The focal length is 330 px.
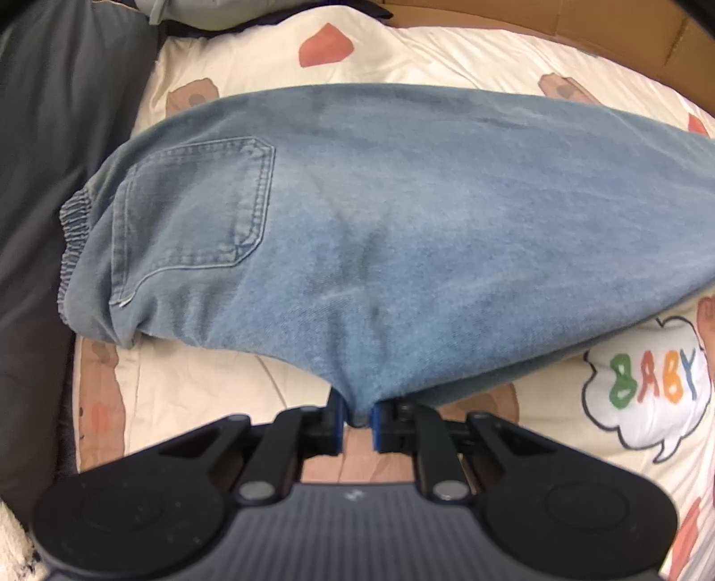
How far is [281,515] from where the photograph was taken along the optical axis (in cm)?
5.2

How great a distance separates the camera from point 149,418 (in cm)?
25.3

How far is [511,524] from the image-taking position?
46 millimetres

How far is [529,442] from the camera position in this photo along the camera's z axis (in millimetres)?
77

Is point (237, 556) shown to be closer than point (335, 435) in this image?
Yes

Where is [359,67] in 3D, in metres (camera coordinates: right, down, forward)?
(0.007, -0.271, 0.295)

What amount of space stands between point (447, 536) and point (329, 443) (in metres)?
0.054

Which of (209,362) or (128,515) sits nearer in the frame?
(128,515)

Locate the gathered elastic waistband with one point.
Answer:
(74, 250)

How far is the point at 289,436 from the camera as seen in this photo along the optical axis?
8.2 centimetres

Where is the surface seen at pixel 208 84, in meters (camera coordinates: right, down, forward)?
(-0.195, -0.303, 0.334)

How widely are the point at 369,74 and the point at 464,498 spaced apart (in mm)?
373

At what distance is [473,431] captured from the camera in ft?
0.285

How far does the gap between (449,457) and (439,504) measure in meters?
0.017

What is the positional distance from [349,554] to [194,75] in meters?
0.529

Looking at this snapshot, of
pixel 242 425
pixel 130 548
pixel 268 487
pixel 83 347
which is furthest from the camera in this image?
pixel 83 347

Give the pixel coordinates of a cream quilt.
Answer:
[447,49]

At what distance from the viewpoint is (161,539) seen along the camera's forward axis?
0.129 ft

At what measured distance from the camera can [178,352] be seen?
0.258 meters
